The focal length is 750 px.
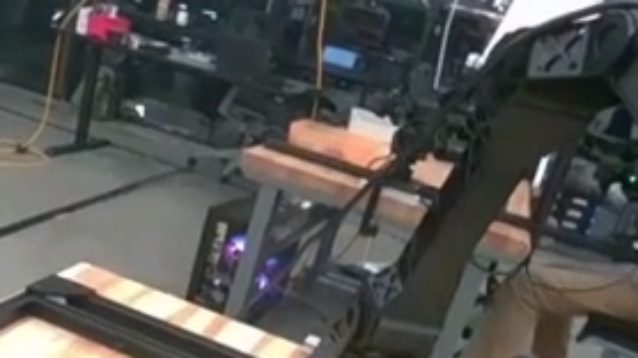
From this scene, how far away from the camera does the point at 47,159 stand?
15.599ft

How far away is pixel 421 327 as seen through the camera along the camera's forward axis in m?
0.689

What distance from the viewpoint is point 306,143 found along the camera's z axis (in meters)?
2.356

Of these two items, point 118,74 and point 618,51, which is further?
point 118,74

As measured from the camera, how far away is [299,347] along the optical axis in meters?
0.912

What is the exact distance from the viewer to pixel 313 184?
2114 mm

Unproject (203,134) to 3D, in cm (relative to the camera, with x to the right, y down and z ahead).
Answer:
(-83.8, -31.8, 534.0)

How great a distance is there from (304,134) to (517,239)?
0.754 m

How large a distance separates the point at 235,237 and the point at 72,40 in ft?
10.067

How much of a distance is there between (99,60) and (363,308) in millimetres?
4728

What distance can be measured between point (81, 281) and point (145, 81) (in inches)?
181.69

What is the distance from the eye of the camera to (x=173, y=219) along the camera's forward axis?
14.051 ft

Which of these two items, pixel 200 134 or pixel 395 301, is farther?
pixel 200 134

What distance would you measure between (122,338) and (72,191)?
3665 millimetres

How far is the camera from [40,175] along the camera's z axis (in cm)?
437.1

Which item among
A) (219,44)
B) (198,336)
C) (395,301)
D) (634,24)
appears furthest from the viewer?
(219,44)

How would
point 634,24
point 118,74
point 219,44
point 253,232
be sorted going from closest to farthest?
1. point 634,24
2. point 253,232
3. point 219,44
4. point 118,74

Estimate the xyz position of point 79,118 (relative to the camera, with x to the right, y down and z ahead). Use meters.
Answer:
(-1.741, -0.453, 5.285)

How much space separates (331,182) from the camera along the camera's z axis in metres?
2.091

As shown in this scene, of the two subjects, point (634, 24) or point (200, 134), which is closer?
point (634, 24)

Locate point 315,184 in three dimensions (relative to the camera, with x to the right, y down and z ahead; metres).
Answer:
(-0.018, 0.019, 2.111)

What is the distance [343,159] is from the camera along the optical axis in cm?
227.4

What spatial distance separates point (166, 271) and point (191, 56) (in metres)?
1.804
